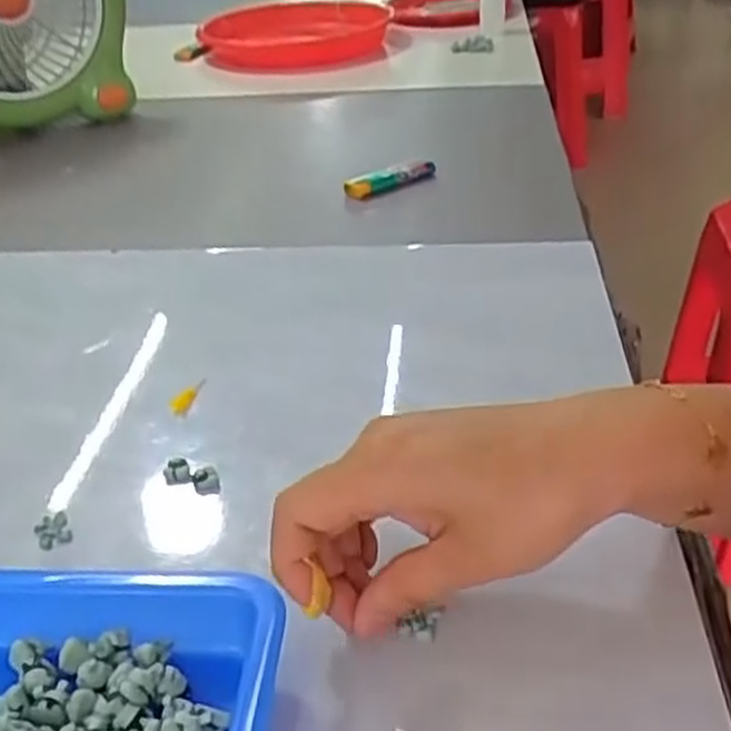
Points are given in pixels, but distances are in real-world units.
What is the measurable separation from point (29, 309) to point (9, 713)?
0.316m

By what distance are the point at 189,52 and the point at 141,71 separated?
2.69 inches

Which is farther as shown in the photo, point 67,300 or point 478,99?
point 478,99

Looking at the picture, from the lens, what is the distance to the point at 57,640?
0.310 metres

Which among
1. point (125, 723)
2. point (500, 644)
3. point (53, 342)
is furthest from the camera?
point (53, 342)

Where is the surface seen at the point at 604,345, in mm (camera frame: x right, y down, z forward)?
(134, -11, 485)

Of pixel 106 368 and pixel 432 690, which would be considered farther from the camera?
pixel 106 368

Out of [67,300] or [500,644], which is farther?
[67,300]

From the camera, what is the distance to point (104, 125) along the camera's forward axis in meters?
0.899

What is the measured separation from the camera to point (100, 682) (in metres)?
0.289

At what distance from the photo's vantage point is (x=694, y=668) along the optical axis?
29.5 centimetres

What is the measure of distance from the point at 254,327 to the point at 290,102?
52.2 centimetres

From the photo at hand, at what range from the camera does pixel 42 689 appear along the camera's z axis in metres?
0.287

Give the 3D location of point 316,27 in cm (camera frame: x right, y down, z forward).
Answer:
(-6.9, -47.7, 121.1)

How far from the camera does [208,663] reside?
30.2 cm

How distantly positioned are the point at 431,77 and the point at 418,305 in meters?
0.548

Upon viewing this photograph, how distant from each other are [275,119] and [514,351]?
557mm

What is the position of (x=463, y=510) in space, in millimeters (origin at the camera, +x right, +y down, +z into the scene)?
(31, 46, 276)

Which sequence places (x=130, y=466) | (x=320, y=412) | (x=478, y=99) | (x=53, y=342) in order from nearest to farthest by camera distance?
(x=130, y=466) < (x=320, y=412) < (x=53, y=342) < (x=478, y=99)

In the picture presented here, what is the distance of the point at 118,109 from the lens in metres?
0.897

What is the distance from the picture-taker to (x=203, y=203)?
98.5 centimetres

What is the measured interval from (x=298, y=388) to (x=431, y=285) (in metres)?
0.114

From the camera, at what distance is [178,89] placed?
1138 mm
